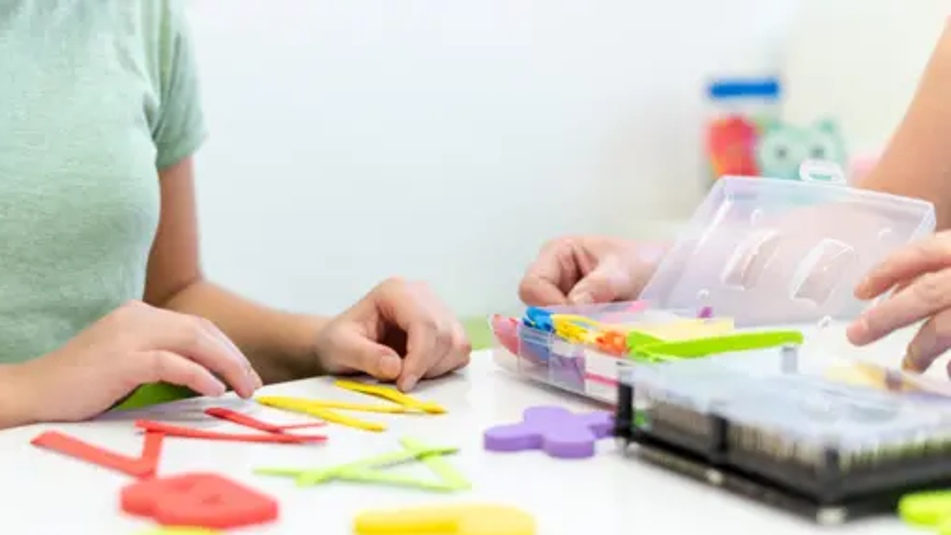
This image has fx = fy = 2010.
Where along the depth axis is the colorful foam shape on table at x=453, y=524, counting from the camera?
932 millimeters
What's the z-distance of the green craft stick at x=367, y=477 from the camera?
1022 millimeters
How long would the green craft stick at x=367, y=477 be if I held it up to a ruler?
107 millimeters
